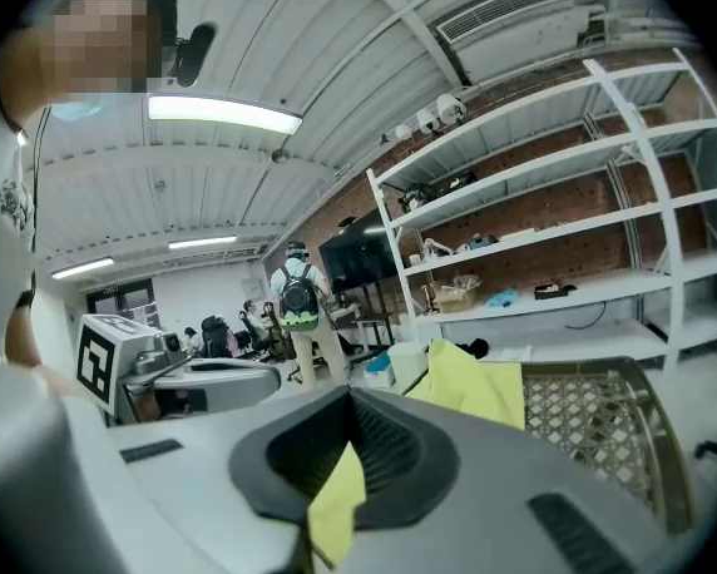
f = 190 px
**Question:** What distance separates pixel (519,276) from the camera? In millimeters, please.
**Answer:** 1436 millimeters

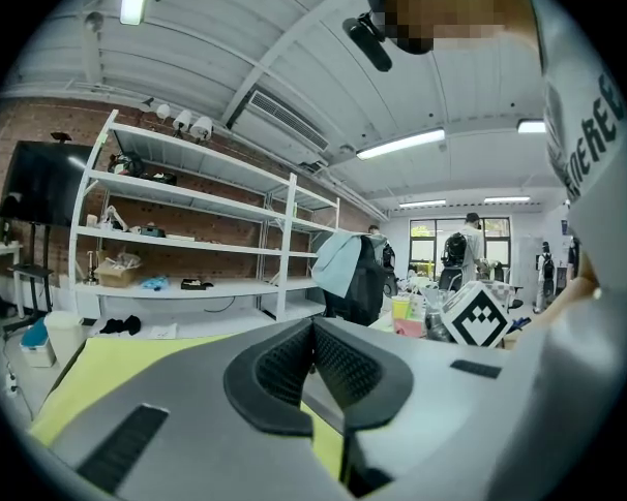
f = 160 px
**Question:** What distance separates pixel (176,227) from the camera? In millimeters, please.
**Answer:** 1404 millimeters

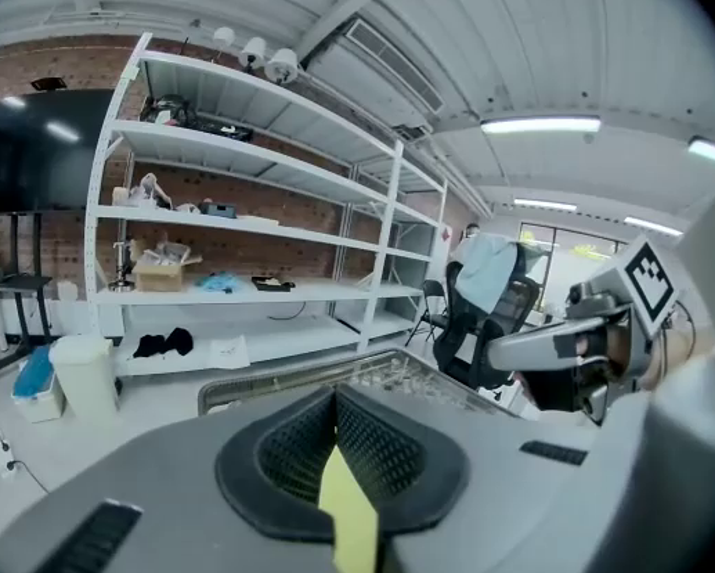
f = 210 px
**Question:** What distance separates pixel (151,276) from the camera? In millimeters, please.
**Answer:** 739 millimeters

